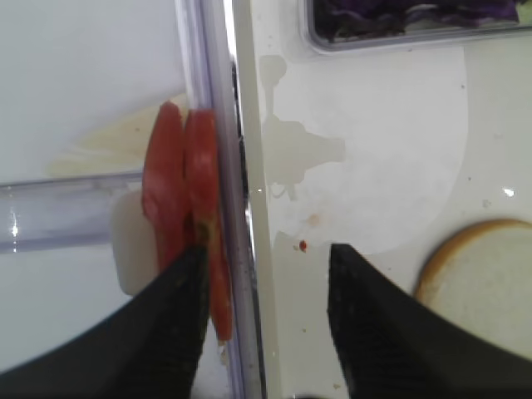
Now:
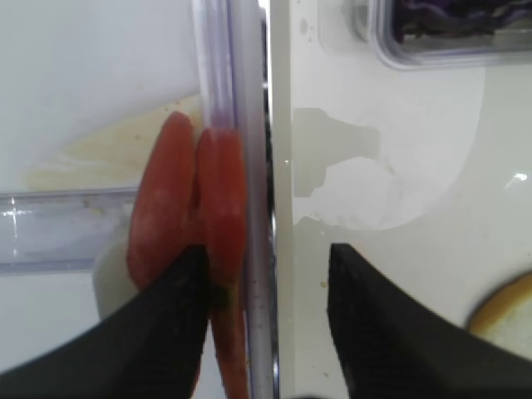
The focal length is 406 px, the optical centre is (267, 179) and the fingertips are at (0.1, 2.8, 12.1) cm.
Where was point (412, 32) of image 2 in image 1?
[344, 36]
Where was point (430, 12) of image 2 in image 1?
[349, 17]
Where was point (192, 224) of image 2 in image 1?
[182, 183]
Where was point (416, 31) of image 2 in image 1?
[347, 34]
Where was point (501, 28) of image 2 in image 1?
[406, 26]
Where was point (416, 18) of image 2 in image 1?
[345, 24]
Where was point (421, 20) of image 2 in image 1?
[349, 25]
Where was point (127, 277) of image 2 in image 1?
[142, 215]
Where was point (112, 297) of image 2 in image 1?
[127, 234]
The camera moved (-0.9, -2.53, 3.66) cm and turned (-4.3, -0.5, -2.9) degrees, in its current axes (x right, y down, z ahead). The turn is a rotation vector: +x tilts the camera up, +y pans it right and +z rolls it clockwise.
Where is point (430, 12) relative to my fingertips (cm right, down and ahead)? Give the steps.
Match in image 1: (349, 17)
Lens distortion: small
With the camera's turn undone = (349, 17) rotated by (4.3, 0.5, 2.9) degrees = (365, -15)
Disparity in x = 365 − 430 = -65 px
Pixels from centre = 365 − 267 = 98 px
Depth = (focal length × move right − pixels from centre × move ahead) / disparity = (406 × (-0.9) − 98 × 3.66) / (-65) = (-365.4 − 358.68) / (-65) = -724.08 / (-65) = 11.1 cm
Right of the camera = (x − centre x) × depth / focal length = (430 − 267) × 11.1 / 406 = 4.5 cm
Down from the camera = (y − centre y) × depth / focal length = (12 − 179) × 11.1 / 406 = -4.6 cm
From the fingertips = (right, down, depth) − fingertips = (4.5, -4.6, 11.1) − (0.1, 2.8, 12.1) = (4.4, -7.4, -1.0) cm
Between the fingers? no
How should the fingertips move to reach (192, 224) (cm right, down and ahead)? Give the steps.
Match in image 1: (182, 183)
Lens distortion: small
With the camera's turn undone = (182, 183) rotated by (4.3, 0.5, 2.9) degrees = (186, 148)
Disparity in y = 148 − 224 = -76 px
Pixels from centre = 148 − 179 = -31 px
Depth = (focal length × move down − pixels from centre × move ahead) / disparity = (406 × (-2.53) − (-31) × 3.66) / (-76) = (-1027.18 − (-113.46)) / (-76) = -913.72 / (-76) = 12.0 cm
Right of the camera = (x − centre x) × depth / focal length = (192 − 267) × 12.0 / 406 = -2.2 cm
Down from the camera = (y − centre y) × depth / focal length = (224 − 179) × 12.0 / 406 = 1.3 cm
From the fingertips = (right, down, depth) − fingertips = (-2.2, 1.3, 12.0) − (0.1, 2.8, 12.1) = (-2.3, -1.5, -0.1) cm
Between the fingers? maybe
